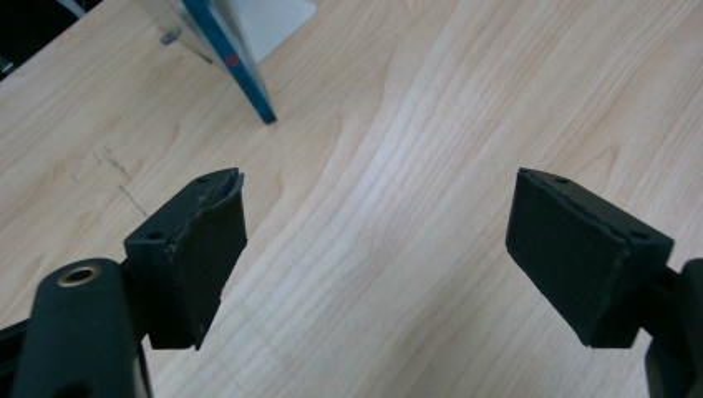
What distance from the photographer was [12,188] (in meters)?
0.266

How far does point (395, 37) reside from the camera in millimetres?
231

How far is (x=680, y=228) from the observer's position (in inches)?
5.46

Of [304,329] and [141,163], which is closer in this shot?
[304,329]

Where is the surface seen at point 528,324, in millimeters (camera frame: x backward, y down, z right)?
(-137, 48, 68)

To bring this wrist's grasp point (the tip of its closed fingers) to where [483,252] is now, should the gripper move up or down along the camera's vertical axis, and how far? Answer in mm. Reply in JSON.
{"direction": "down", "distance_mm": 28}

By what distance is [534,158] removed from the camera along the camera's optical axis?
0.168 metres

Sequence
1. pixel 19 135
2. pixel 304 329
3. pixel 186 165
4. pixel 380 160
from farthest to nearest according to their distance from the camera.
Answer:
1. pixel 19 135
2. pixel 186 165
3. pixel 380 160
4. pixel 304 329

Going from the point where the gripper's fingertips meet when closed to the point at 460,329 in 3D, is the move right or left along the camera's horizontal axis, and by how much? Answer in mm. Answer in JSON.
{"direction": "right", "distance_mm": 38}

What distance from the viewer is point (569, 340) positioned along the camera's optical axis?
0.431 ft

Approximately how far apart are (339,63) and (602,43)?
0.147 metres

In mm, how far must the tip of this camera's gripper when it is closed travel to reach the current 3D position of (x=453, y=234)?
70

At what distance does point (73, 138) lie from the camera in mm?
275

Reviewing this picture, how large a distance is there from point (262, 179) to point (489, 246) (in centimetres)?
12.5

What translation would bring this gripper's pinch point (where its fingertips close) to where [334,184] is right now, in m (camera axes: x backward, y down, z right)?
(-0.083, -0.003, -0.014)

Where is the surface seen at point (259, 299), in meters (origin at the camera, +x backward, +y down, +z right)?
(-0.172, 0.048, -0.044)

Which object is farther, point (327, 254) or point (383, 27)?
point (383, 27)

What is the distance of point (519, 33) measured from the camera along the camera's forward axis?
205 millimetres

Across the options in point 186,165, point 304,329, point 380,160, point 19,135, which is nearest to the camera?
point 304,329

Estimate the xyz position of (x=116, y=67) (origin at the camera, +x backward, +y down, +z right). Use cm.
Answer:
(-30.7, -11.4, -20.2)

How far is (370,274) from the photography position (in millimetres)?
163

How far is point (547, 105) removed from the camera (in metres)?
0.179

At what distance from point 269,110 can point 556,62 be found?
0.529 feet

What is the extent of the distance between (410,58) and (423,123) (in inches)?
2.01

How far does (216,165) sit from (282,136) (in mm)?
45

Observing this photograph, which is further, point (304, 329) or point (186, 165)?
point (186, 165)
